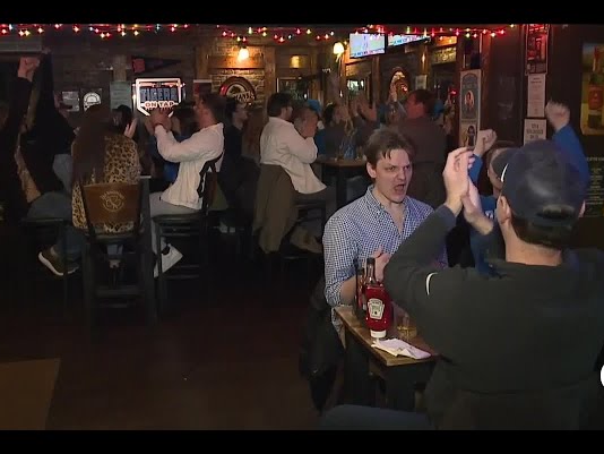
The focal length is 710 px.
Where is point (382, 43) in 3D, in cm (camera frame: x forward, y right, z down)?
(787, 90, -203)

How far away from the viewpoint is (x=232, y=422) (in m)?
3.18

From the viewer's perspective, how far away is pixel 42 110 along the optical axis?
575cm

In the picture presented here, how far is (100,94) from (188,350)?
6137mm

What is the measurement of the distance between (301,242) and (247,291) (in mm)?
582

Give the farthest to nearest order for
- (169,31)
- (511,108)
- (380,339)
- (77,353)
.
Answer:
(169,31) → (511,108) → (77,353) → (380,339)

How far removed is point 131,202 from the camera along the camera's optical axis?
414 cm

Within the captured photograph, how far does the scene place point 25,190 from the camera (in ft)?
16.8

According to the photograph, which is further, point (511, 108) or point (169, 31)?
point (169, 31)

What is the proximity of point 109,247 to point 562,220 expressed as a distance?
371 cm

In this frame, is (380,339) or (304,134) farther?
(304,134)

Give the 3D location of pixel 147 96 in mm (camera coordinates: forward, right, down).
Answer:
(9484, -2055, -1731)

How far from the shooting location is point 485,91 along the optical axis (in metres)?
5.26

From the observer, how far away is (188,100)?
31.6 feet

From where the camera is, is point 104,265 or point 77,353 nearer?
point 77,353

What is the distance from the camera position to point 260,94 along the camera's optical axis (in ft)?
32.7

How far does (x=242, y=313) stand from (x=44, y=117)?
2365 mm

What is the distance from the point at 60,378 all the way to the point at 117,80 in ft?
20.9

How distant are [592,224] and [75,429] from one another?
316cm

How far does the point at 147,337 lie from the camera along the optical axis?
4254 millimetres

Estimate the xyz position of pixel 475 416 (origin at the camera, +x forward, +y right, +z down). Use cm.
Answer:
(173, 42, 46)

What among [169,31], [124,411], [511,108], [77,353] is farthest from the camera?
[169,31]

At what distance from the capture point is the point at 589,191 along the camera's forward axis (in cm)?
438
